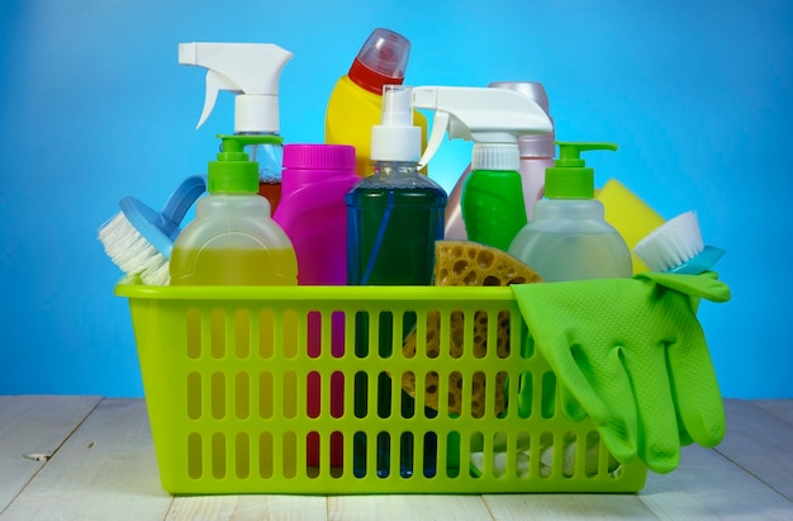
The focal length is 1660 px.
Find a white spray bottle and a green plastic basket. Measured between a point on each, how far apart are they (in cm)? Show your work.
White spray bottle: at (233, 178), depth ≈ 103.3 cm
Green plastic basket: at (355, 393), depth ≈ 106.5 cm
Gap across the image ≈ 15.5 cm
Depth gap = 106.5 − 103.3 = 3.2 cm
Straight-line distance = √(gap across the image² + depth gap²) = √(15.5² + 3.2²) = 15.8 cm
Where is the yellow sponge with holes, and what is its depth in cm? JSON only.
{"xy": [475, 275], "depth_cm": 102.2}
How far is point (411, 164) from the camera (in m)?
1.060
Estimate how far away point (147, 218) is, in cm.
108.2
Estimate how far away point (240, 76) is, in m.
1.123
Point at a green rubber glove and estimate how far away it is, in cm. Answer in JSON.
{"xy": [632, 359], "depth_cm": 100.6}
